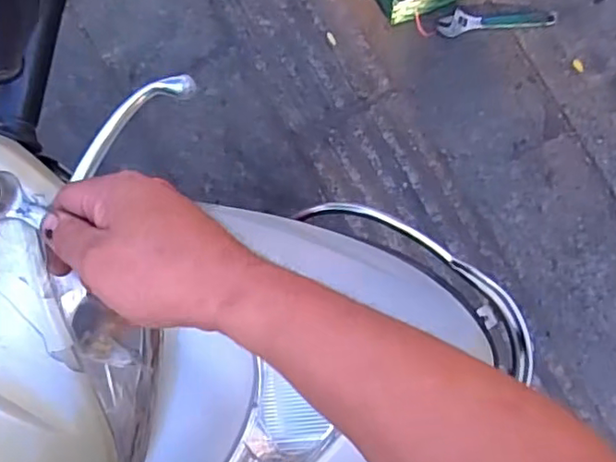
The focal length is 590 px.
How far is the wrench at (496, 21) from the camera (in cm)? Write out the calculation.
Edge pixels: (436, 27), (554, 13)
True size across the line of sight ≈ 30.4 cm
Apparent size = √((554 − 436)² + (27 − 13)²) = 119 px
Distance from the camera = focal length × true size / apparent size = 590 × 30.4 / 119 = 150.7 cm
